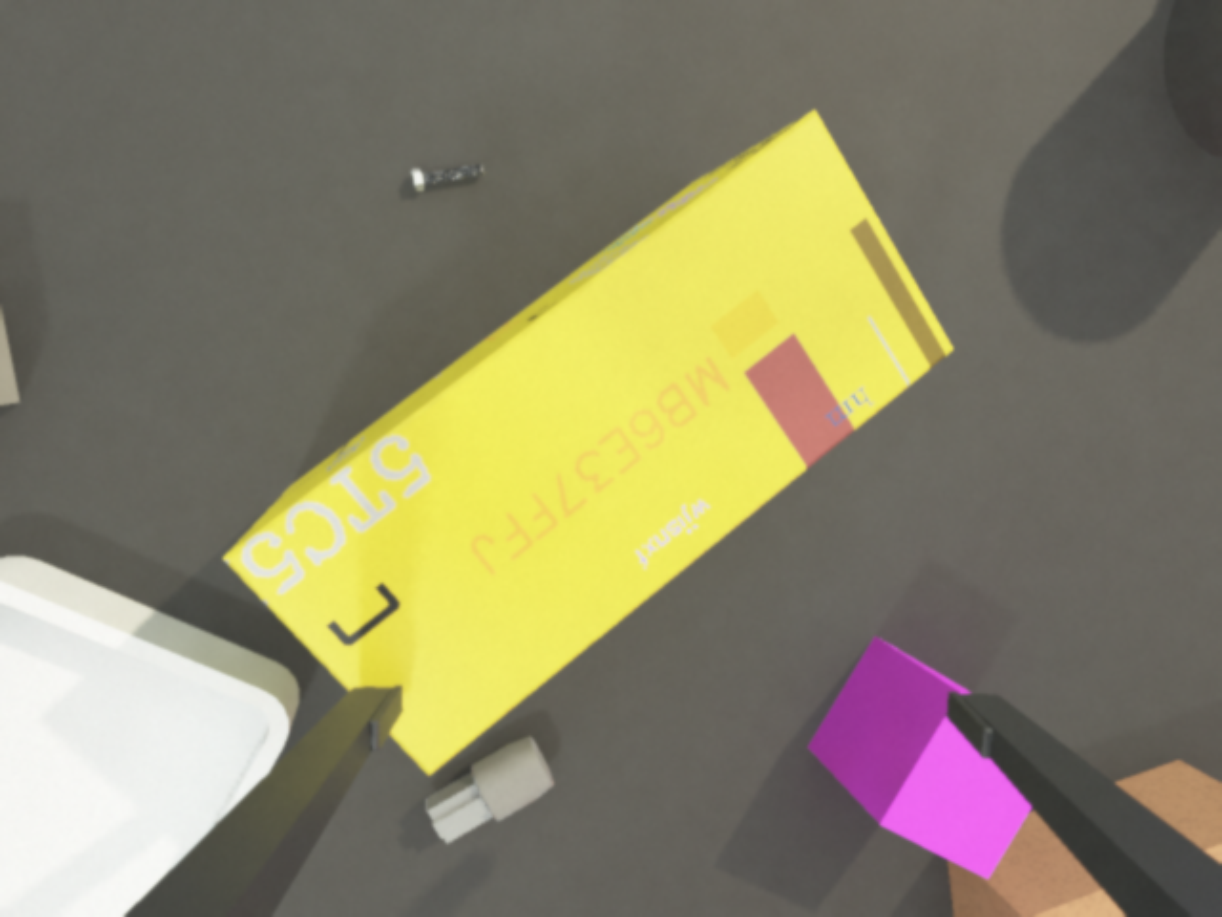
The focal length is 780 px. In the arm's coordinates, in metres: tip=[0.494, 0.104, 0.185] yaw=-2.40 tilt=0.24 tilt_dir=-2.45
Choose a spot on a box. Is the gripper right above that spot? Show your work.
Box: pixel (596, 442)
Spot straight below the gripper: (582, 567)
Gap right in the image ≈ -0.012 m
Gap up in the image ≈ 0.046 m
Image right, in the arm's axes = (cos(yaw), sin(yaw)) = (cos(-2.40), sin(-2.40)) = (-0.737, -0.675)
Image up, in the arm's axes = (-sin(yaw), cos(yaw)) = (0.675, -0.737)
Move = gap right * image right + gap up * image up = -0.012 * (-0.737, -0.675) + 0.046 * (0.675, -0.737) = (0.040, -0.026) m
Goal = tip + move = (0.494, 0.104) + (0.040, -0.026) = (0.534, 0.078) m
Length of the move = sqrt(0.040^2 + (-0.026)^2) = 0.048 m
Lined up (within 0.02 m)? 0.048 >= 0.02, so no
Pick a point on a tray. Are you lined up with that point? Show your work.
Tray: pixel (117, 740)
Spot straight below the gripper: (582, 567)
Gap right in the image ≈ -0.121 m
Gap up in the image ≈ -0.038 m
Image right, in the arm's axes = (cos(yaw), sin(yaw)) = (cos(-2.40), sin(-2.40)) = (-0.737, -0.675)
Image up, in the arm's axes = (-sin(yaw), cos(yaw)) = (0.675, -0.737)
Move = gap right * image right + gap up * image up = -0.121 * (-0.737, -0.675) + (-0.038) * (0.675, -0.737) = (0.064, 0.110) m
Goal = tip + move = (0.494, 0.104) + (0.064, 0.110) = (0.558, 0.214) m
Length of the move = sqrt(0.064^2 + 0.110^2) = 0.127 m
Lined up (within 0.02 m)? 0.127 >= 0.02, so no
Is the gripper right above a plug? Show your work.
Plug: pixel (491, 789)
Spot straight below the gripper: (582, 567)
Gap right in the image ≈ -0.028 m
Gap up in the image ≈ -0.057 m
Image right, in the arm's axes = (cos(yaw), sin(yaw)) = (cos(-2.40), sin(-2.40)) = (-0.737, -0.675)
Image up, in the arm's axes = (-sin(yaw), cos(yaw)) = (0.675, -0.737)
Move = gap right * image right + gap up * image up = -0.028 * (-0.737, -0.675) + (-0.057) * (0.675, -0.737) = (-0.018, 0.061) m
Goal = tip + move = (0.494, 0.104) + (-0.018, 0.061) = (0.476, 0.165) m
Length of the move = sqrt((-0.018)^2 + 0.061^2) = 0.064 m
Lined up (within 0.02 m)? 0.064 >= 0.02, so no
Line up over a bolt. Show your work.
Bolt: pixel (445, 174)
Spot straight below the gripper: (582, 567)
Gap right in the image ≈ -0.037 m
Gap up in the image ≈ 0.107 m
Image right, in the arm's axes = (cos(yaw), sin(yaw)) = (cos(-2.40), sin(-2.40)) = (-0.737, -0.675)
Image up, in the arm's axes = (-sin(yaw), cos(yaw)) = (0.675, -0.737)
Move = gap right * image right + gap up * image up = -0.037 * (-0.737, -0.675) + 0.107 * (0.675, -0.737) = (0.099, -0.054) m
Goal = tip + move = (0.494, 0.104) + (0.099, -0.054) = (0.593, 0.050) m
Length of the move = sqrt(0.099^2 + (-0.054)^2) = 0.113 m
Already lined up (within 0.02 m)? 0.113 >= 0.02, so no
